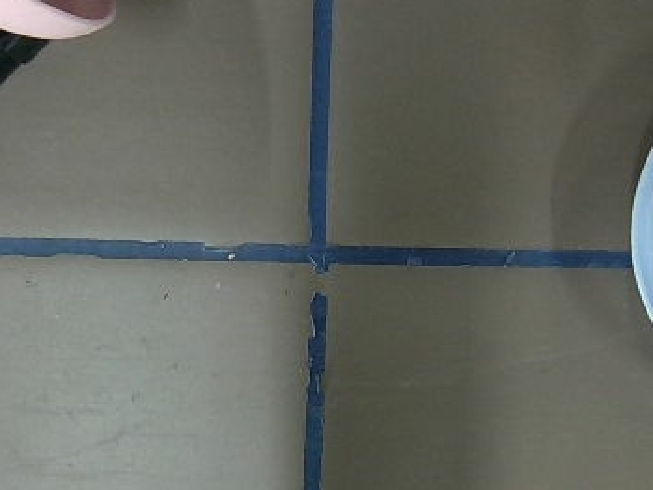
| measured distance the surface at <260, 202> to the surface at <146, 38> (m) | 0.103 |
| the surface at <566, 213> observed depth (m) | 0.485 |
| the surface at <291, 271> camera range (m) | 0.478 |
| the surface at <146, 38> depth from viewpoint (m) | 0.456 |
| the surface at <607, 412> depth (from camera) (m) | 0.502 |
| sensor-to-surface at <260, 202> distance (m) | 0.472 |
